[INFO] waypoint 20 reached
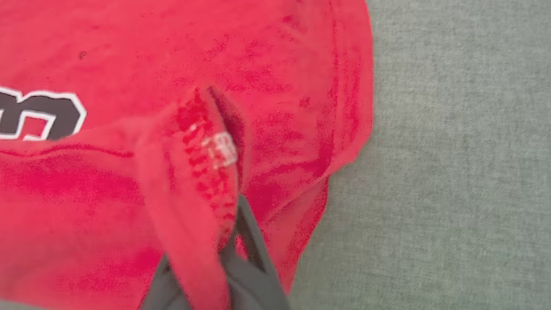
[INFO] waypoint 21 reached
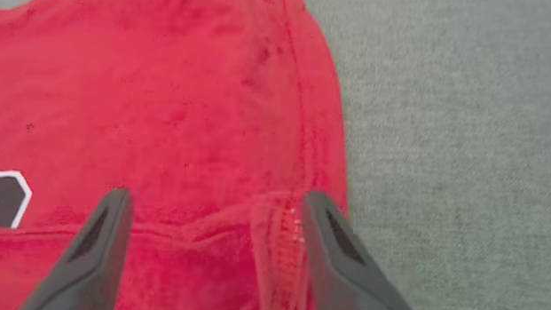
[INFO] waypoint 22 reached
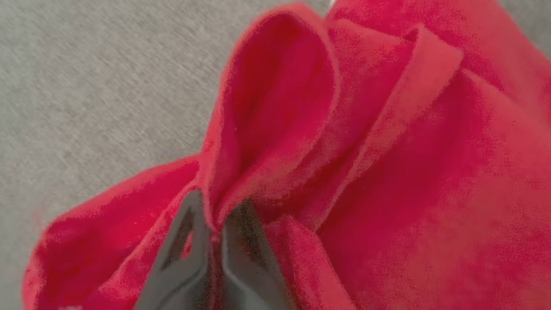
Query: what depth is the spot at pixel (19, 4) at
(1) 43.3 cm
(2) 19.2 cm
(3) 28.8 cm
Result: (2)
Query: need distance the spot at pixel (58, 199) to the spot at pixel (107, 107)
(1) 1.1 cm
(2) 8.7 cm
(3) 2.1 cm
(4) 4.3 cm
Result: (4)
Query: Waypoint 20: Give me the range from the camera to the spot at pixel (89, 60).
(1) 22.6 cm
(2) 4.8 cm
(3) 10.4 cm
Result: (1)
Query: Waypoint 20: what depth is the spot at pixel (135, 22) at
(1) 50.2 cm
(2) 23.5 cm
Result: (2)
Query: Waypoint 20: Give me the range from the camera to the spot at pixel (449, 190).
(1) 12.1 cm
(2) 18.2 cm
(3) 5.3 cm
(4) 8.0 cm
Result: (2)
